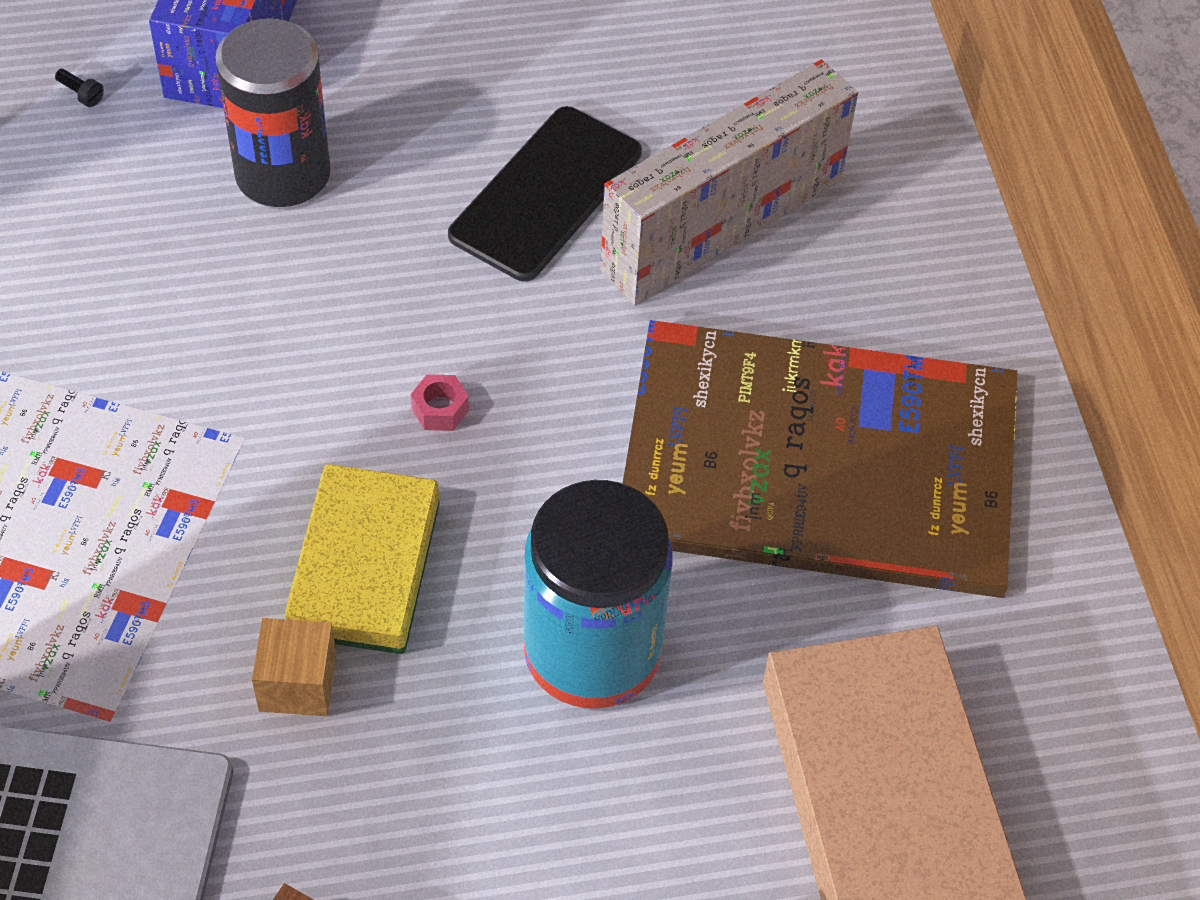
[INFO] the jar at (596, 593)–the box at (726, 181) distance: 0.36 m
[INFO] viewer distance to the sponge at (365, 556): 1.30 m
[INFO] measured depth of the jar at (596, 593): 1.17 m
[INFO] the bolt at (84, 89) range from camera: 1.51 m
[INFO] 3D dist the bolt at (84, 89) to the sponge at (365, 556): 0.44 m
